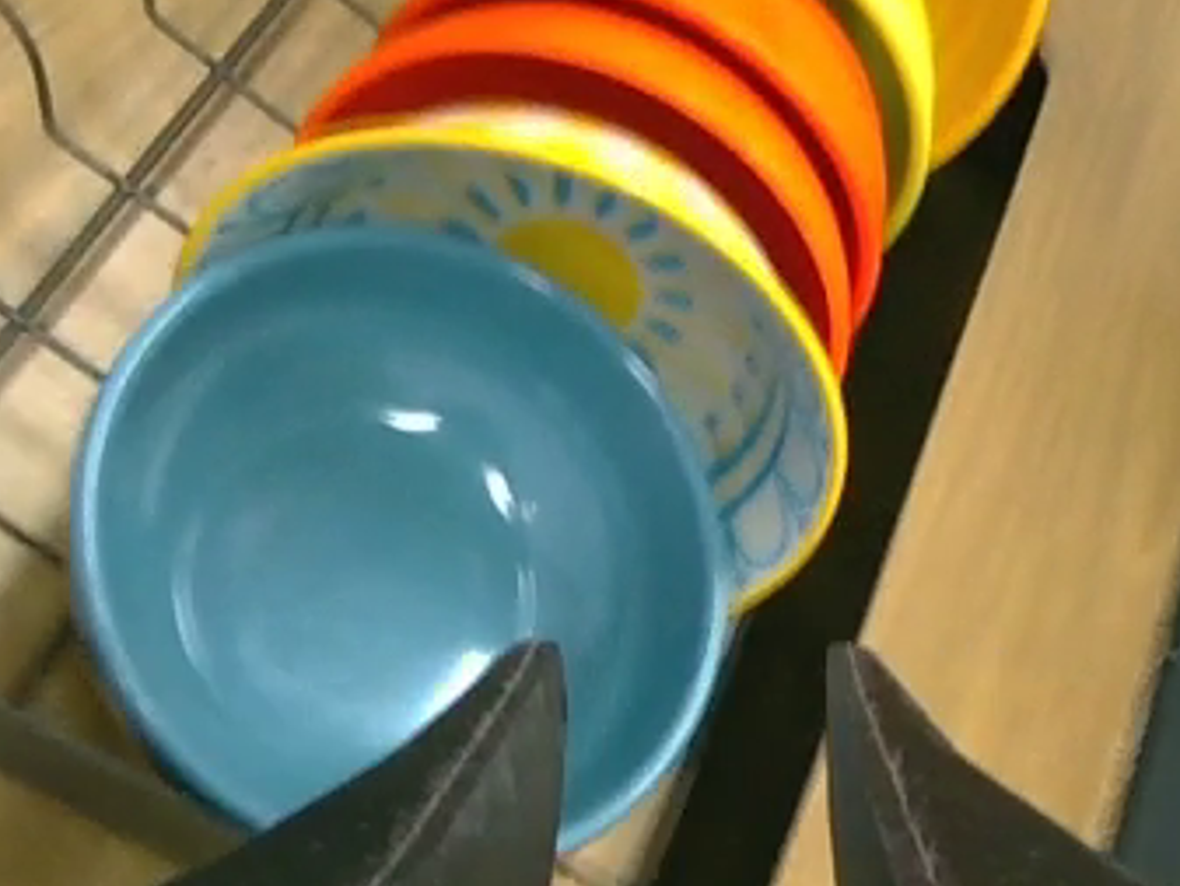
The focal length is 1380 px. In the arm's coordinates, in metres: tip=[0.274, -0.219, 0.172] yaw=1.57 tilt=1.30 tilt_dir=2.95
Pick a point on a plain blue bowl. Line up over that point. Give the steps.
Plain blue bowl: pixel (379, 460)
Spot straight below the gripper: (277, 834)
Offset right in the picture ≈ -0.004 m
Offset up in the picture ≈ 0.062 m
Picture right, in the arm's axes = (cos(yaw), sin(yaw)) = (cos(1.57), sin(1.57)) = (0.001, 1.000)
Picture up, in the arm's axes = (-sin(yaw), cos(yaw)) = (-1.000, 0.001)
Move = offset right × picture right + offset up × picture up = -0.004 × (0.001, 1.000) + 0.062 × (-1.000, 0.001) = (-0.062, -0.004) m
Goal = tip + move = (0.274, -0.219) + (-0.062, -0.004) = (0.212, -0.223) m
Distance to move = √((-0.062)² + (-0.004)²) = 0.062 m
Already lined up (within 0.02 m)? 0.062 ≥ 0.02, so no
